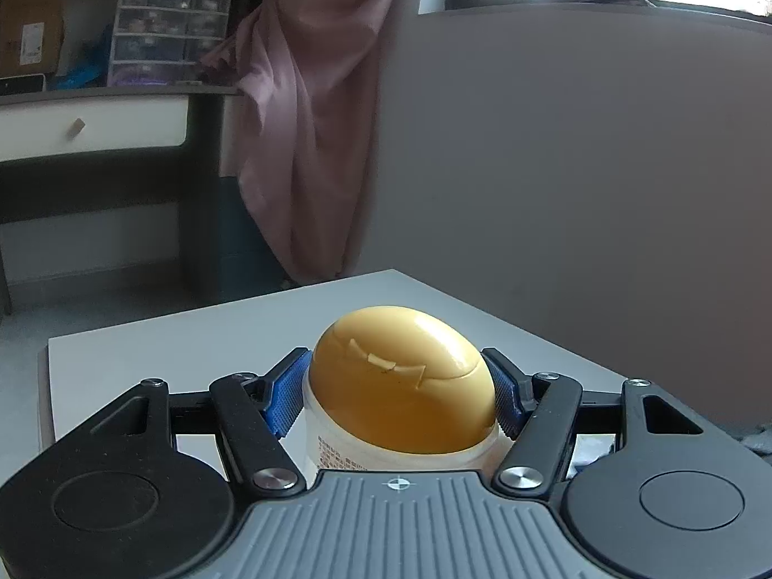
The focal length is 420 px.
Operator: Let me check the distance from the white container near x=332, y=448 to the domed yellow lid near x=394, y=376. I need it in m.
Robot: 0.029
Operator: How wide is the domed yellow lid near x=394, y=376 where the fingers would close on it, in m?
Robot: 0.053
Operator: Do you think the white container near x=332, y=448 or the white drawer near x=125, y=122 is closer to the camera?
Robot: white container
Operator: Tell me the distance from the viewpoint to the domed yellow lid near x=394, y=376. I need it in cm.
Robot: 10.8
